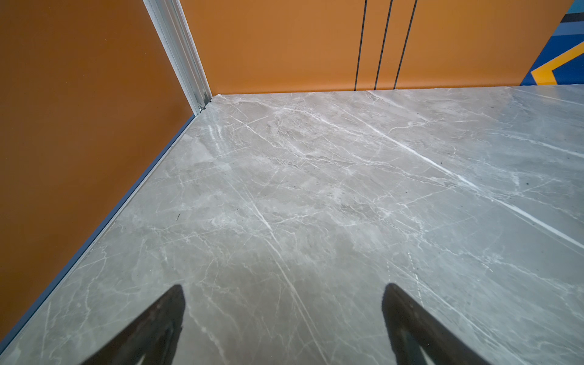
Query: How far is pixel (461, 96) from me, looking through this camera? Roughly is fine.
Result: 33 cm
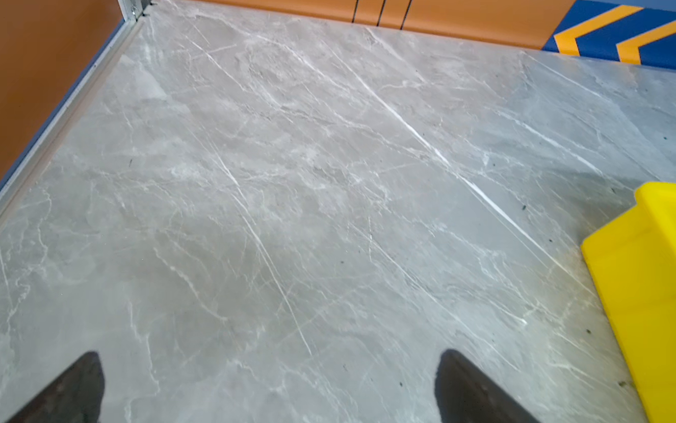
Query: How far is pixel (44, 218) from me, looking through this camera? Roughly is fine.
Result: 26 cm
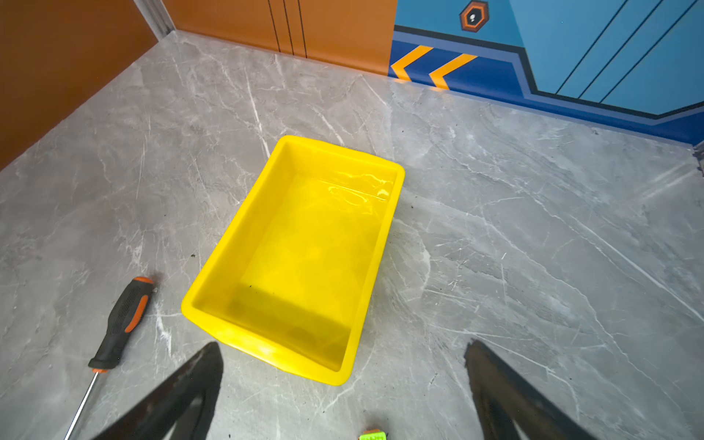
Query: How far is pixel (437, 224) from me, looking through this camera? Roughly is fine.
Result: 36 cm
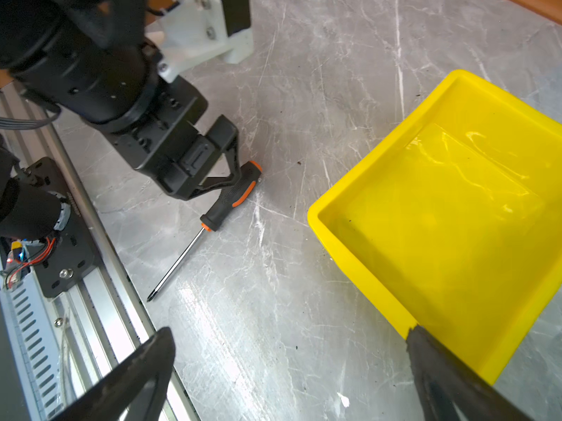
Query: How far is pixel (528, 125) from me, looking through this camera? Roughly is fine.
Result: 23 cm
